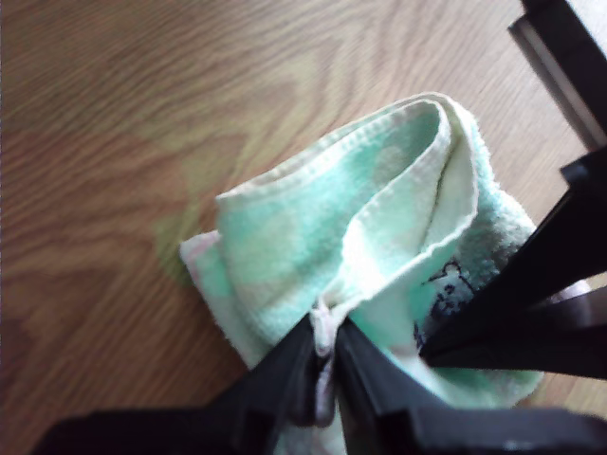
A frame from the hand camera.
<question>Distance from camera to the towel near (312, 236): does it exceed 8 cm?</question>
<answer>yes</answer>
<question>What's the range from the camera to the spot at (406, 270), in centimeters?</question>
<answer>13.8 cm</answer>
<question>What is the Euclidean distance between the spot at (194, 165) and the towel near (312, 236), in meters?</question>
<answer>0.058 m</answer>
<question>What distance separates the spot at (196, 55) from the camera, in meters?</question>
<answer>0.178 m</answer>
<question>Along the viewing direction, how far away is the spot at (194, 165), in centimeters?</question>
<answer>16.7 cm</answer>
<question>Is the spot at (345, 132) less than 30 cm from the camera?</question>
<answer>yes</answer>
